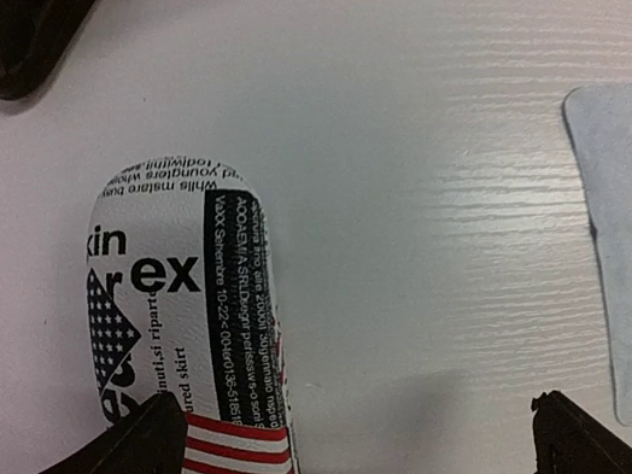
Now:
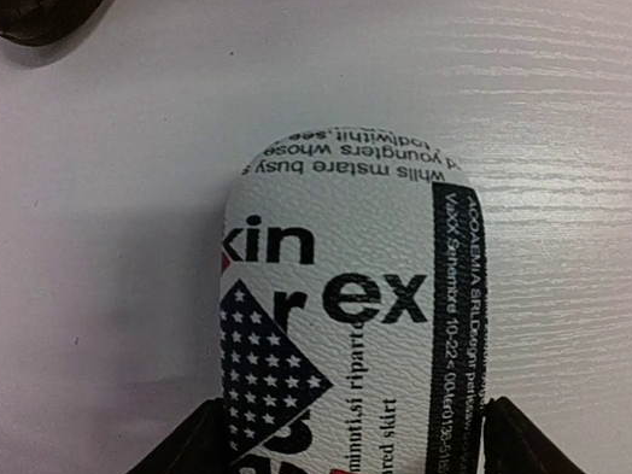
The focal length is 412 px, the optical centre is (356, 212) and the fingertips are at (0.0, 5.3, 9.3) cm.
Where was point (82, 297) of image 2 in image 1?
[48, 289]
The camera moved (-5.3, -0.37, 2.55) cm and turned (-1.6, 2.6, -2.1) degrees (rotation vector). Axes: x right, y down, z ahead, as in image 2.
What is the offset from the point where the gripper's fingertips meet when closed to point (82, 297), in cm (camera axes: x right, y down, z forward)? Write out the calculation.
Match in image 1: (48, 289)
Lens distortion: too large to triangulate
Estimated depth ≈ 11.5 cm
Right of the camera ≈ -9.2 cm
Down from the camera ≈ 2.8 cm
From the fingertips = (right, down, depth) − fingertips = (-9.2, 2.8, 11.5) − (0.0, 5.3, 9.3) = (-9.2, -2.5, 2.2) cm
Between the fingers? no
